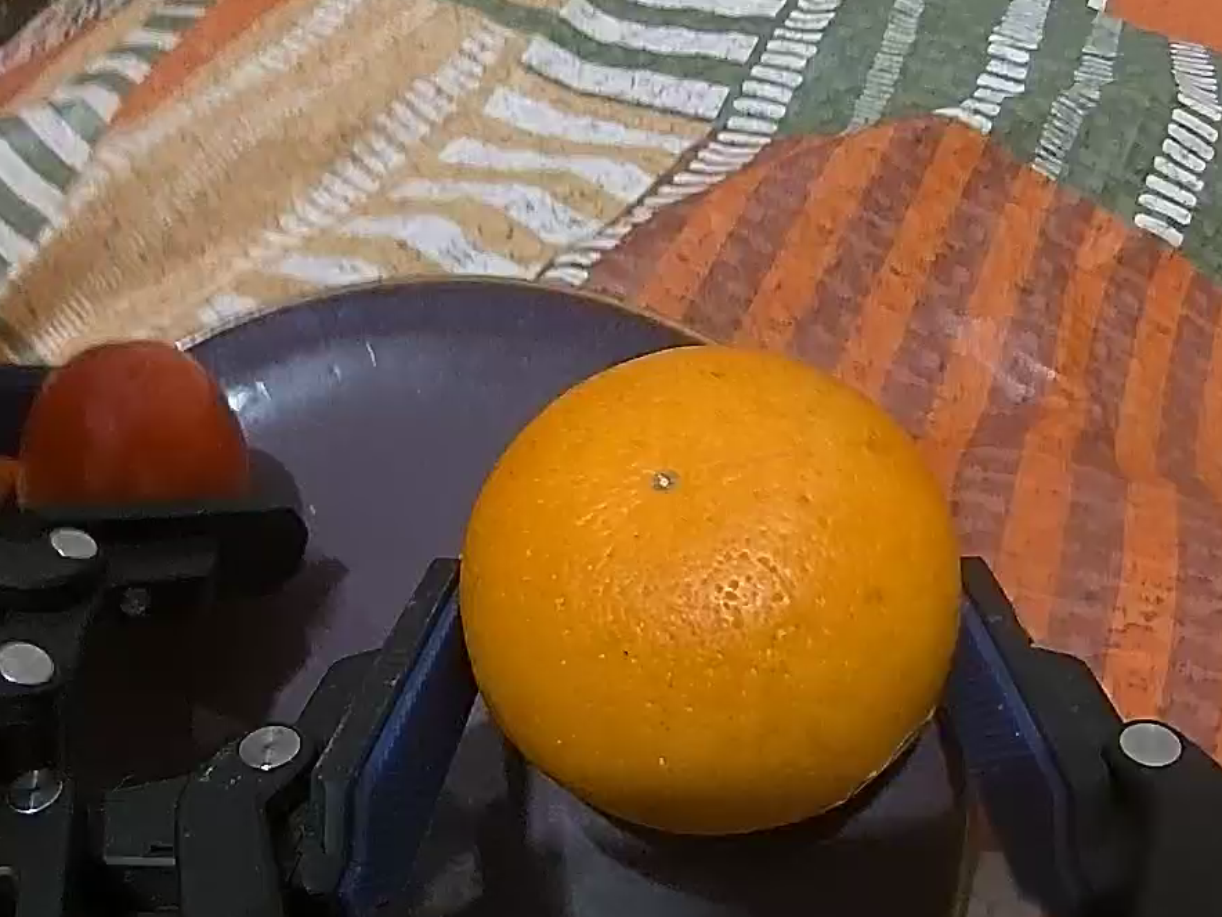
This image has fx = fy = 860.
### Wider than 12 cm? I mean the orange at x=713, y=580. (Y/N)
N.

### nearer the camera? the tomato at x=130, y=423 or the orange at x=713, y=580
The orange.

